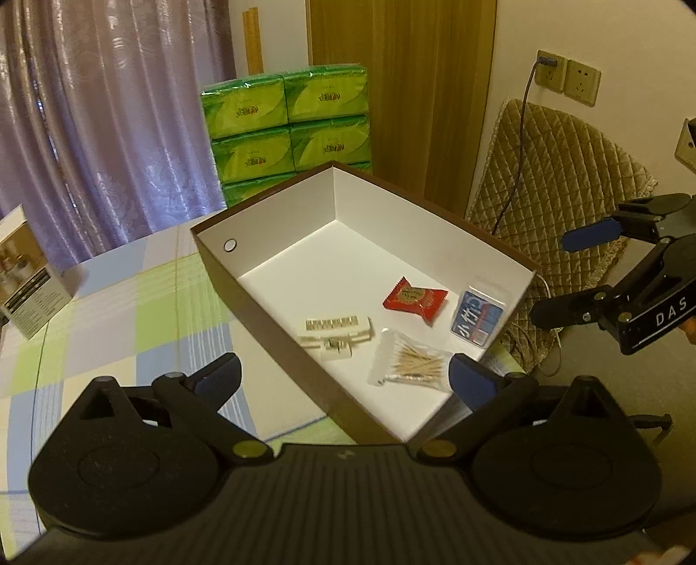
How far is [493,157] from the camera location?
74.3 cm

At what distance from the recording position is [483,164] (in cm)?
85.7

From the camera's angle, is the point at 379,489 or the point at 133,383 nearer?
the point at 379,489

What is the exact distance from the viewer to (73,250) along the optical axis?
1110 mm

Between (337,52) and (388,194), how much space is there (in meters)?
0.320

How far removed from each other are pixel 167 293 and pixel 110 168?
3.432 feet

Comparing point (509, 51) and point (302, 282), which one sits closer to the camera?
point (302, 282)

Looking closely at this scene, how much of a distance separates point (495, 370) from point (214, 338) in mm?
377

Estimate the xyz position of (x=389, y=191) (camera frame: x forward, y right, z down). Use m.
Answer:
(0.441, 0.062, -0.123)

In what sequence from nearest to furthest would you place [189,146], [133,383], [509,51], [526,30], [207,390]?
1. [207,390]
2. [133,383]
3. [526,30]
4. [509,51]
5. [189,146]

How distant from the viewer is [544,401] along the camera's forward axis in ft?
0.250

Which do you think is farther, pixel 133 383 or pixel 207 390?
pixel 133 383

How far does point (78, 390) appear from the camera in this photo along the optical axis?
338mm

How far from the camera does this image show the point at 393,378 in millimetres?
360

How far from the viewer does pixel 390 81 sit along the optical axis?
59.1 cm

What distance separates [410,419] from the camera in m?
0.333

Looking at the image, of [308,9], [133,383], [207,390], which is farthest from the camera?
[308,9]

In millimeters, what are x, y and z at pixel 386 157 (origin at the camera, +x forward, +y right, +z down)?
(726, 97, -288)

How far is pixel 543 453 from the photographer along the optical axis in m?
0.051

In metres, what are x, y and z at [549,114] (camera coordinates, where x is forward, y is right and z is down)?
(0.562, 0.465, -0.376)

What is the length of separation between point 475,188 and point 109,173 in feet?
4.707

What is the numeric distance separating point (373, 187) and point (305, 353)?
0.284 m

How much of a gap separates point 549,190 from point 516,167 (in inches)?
4.21
